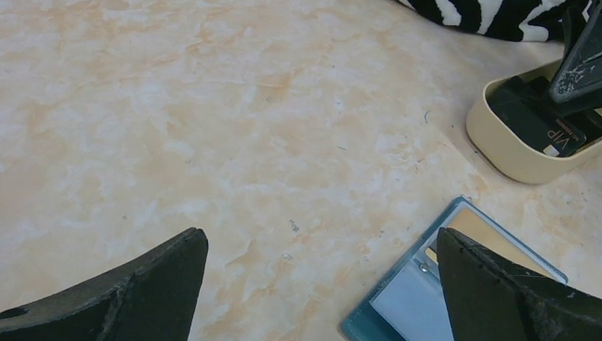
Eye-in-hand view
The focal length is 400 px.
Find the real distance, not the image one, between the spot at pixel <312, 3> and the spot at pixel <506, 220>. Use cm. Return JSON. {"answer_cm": 33.0}
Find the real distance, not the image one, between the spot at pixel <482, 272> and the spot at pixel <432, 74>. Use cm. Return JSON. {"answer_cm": 37.2}
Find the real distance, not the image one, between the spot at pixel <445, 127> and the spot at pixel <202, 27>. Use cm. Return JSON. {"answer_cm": 26.7}
